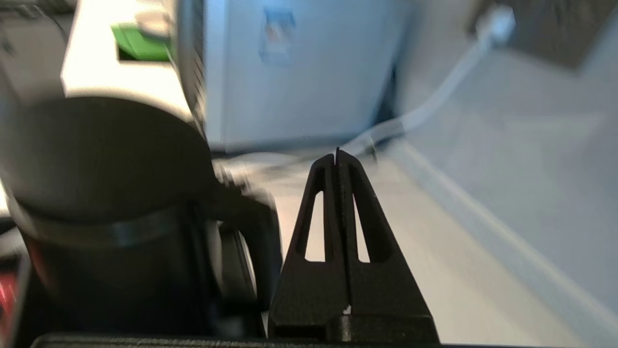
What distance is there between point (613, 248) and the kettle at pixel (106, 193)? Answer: 20.6 inches
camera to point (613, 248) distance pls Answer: 14.4 inches
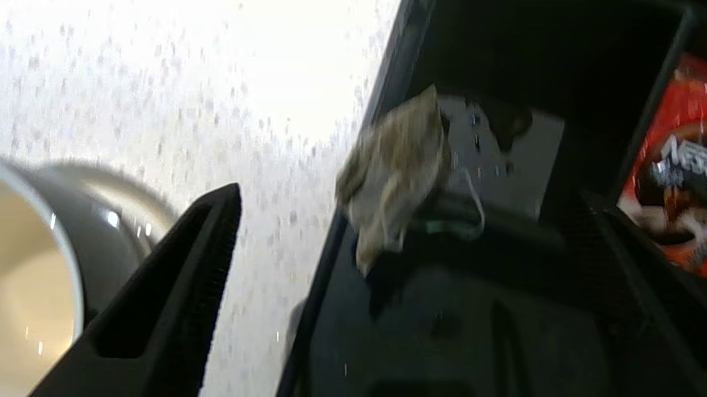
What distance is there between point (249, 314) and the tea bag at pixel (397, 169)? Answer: 4.6 inches
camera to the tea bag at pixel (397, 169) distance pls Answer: 5.7 inches
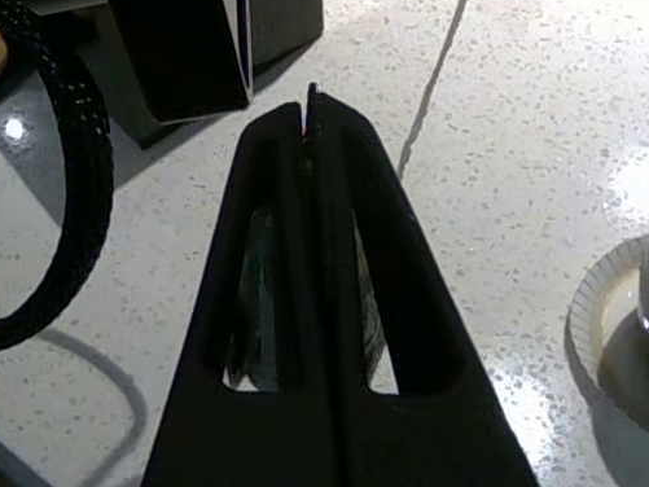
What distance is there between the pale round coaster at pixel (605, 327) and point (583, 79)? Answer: 5.8 inches
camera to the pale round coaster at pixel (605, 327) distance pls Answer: 15.1 inches
